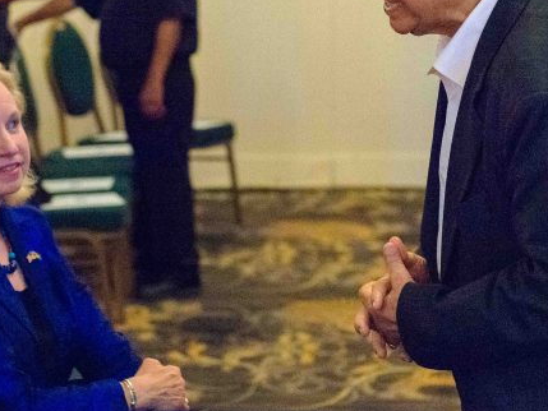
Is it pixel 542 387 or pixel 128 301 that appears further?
pixel 128 301

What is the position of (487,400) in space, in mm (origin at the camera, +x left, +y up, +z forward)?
(-301, -275, 2040)

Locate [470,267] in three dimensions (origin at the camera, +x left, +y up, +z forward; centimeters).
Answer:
(-28, -9, 206)

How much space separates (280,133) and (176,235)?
8.46 ft

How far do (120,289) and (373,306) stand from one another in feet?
10.4

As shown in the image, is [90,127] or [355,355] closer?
[355,355]

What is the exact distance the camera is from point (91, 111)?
7097mm

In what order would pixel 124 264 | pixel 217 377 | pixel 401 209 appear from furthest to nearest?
pixel 401 209 → pixel 124 264 → pixel 217 377

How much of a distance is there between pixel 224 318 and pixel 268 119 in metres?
3.00

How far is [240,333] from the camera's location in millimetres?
5172

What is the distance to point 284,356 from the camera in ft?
16.0

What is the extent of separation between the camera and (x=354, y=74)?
821 cm

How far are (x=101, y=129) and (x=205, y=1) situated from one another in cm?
127

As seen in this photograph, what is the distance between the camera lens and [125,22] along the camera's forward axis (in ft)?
18.6

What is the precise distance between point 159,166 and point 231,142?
196cm

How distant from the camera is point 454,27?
2.10 meters

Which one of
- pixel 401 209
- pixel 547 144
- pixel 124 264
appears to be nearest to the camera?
pixel 547 144

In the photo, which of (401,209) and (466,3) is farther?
(401,209)

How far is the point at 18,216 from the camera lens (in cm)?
252

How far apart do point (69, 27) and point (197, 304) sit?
186cm

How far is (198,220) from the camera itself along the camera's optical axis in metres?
7.43

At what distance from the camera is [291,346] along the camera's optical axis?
5.00 meters

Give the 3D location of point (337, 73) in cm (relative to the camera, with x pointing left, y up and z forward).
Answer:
(-37, 77, 822)
